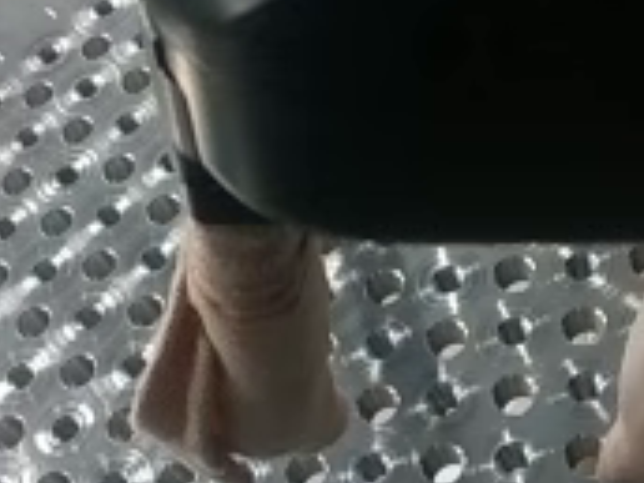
> closer one? the surface at column 159, row 132 / the surface at column 451, row 331
A) the surface at column 159, row 132
B) the surface at column 451, row 331
B
> Camera-to-surface at column 376, row 353 range?
A) 235mm
B) 355mm
A
> What depth would a depth sensor at the camera report for the surface at column 402, row 312?
A) 238mm
B) 497mm
A
> Checking: how far is the surface at column 376, row 353 from the surface at column 402, row 312?
11mm.
